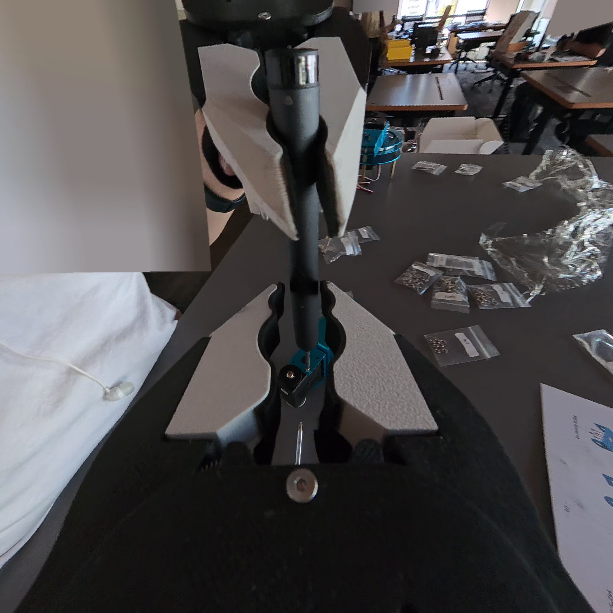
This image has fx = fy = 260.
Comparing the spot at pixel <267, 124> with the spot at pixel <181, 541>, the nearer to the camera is the spot at pixel <181, 541>.
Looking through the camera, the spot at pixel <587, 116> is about 75 inches away.
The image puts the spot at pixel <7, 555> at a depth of 7 inches.
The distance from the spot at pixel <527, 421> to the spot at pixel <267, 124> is 12 inches.
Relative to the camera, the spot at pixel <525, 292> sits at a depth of 13 inches.
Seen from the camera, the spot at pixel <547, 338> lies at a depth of 11 inches.
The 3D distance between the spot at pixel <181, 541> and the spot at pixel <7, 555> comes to 11 inches.
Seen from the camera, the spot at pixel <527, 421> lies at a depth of 9 inches.
